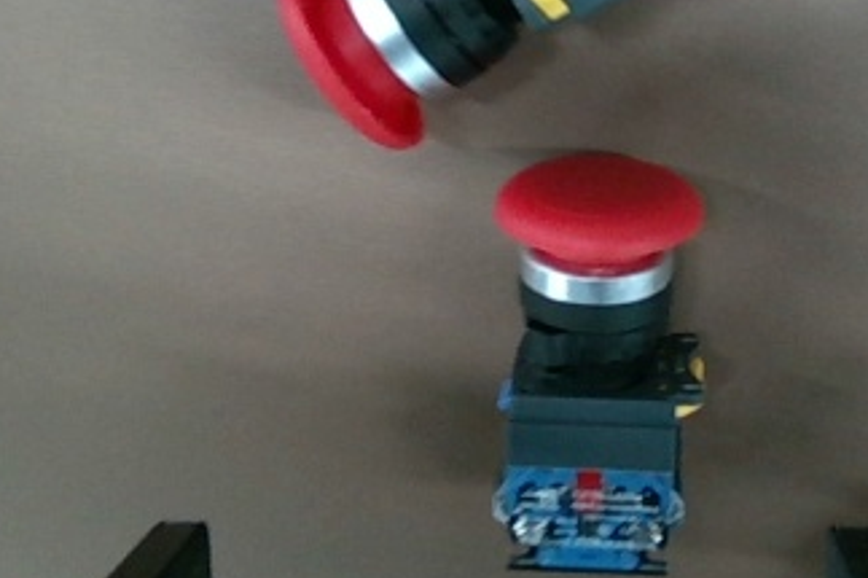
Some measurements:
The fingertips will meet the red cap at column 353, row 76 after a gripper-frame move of 2.9 cm to the left, 7.4 cm up and 1.8 cm forward.
